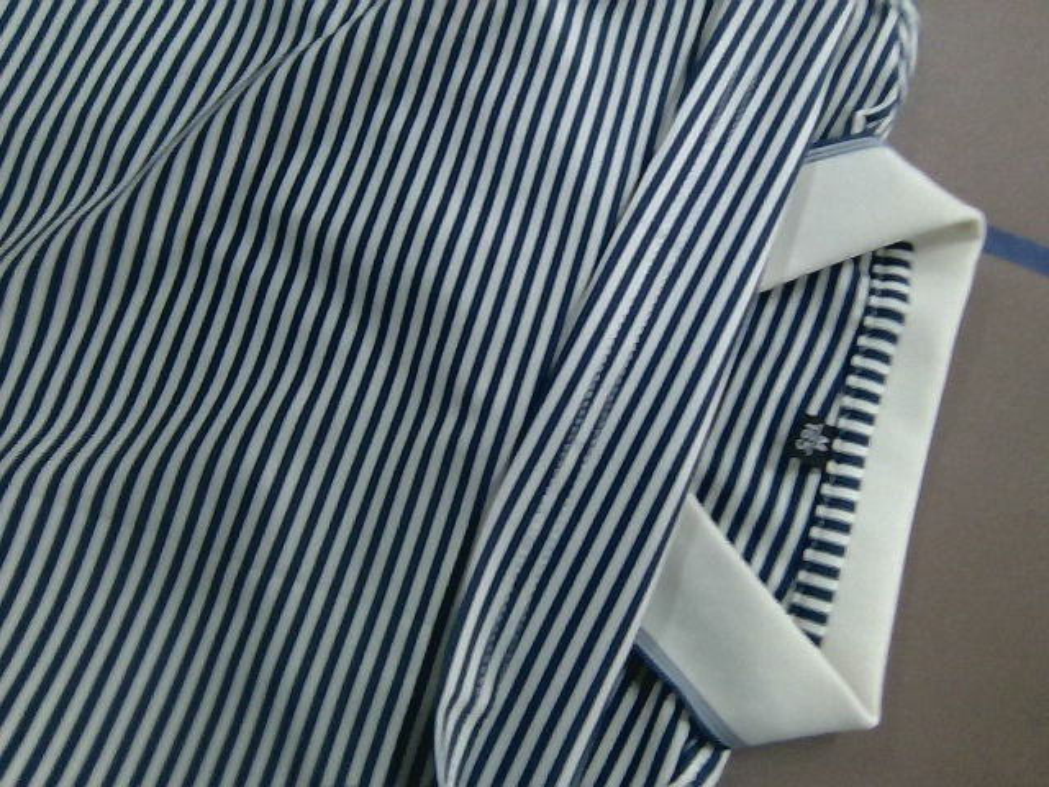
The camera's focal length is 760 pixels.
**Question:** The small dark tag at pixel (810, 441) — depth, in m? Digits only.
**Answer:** 0.224

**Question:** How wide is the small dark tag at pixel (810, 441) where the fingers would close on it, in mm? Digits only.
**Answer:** 13

